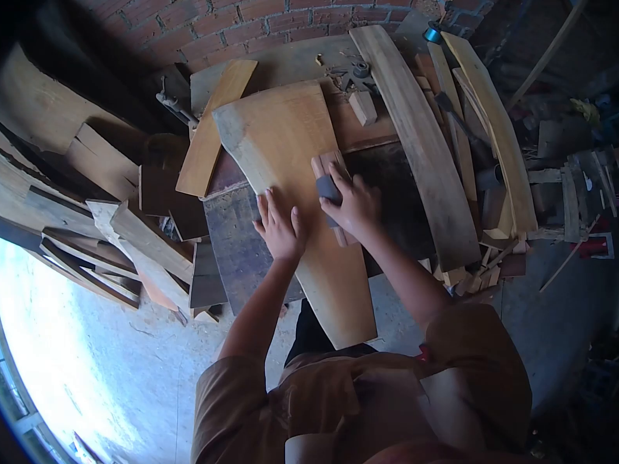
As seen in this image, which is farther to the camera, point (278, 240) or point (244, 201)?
point (244, 201)

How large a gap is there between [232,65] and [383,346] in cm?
146.6

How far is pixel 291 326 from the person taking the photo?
1256mm

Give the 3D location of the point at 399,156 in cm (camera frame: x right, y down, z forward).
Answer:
(21.1, -18.1, 51.9)

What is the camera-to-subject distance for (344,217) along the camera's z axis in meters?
0.411

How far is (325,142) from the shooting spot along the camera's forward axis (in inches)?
18.95

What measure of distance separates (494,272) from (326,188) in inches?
55.52

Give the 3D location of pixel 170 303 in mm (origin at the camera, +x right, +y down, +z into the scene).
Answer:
(-787, 397, 1143)

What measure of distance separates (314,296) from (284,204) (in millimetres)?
201

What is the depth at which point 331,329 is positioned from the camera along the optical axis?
0.489 metres

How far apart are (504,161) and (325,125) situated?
43.0 centimetres

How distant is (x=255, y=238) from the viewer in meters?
0.511

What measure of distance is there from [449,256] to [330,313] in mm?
283

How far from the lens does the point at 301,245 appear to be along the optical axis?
1.498 feet

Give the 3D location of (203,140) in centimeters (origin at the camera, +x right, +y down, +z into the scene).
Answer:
(-25.0, -21.1, 48.8)

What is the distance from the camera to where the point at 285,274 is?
1.395 feet

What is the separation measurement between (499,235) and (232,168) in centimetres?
63.5

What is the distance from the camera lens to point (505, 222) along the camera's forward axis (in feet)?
1.376

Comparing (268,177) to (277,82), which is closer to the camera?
(268,177)

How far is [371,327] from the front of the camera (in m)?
0.493
